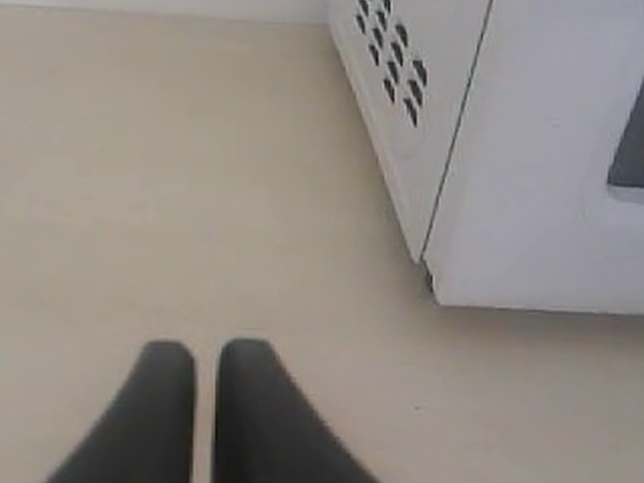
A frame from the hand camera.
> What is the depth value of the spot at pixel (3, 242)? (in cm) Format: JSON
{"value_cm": 44.7}
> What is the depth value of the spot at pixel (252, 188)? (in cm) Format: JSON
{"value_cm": 51.6}
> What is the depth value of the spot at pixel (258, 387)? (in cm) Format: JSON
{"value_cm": 10.3}
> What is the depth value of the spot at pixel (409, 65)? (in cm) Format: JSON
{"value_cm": 46.7}
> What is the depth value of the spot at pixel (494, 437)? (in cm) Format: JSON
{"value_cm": 39.2}
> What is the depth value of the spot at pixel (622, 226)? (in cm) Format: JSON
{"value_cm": 41.1}
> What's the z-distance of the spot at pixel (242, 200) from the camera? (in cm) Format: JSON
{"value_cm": 50.6}
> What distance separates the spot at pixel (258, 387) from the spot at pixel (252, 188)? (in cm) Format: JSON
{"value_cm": 41.6}
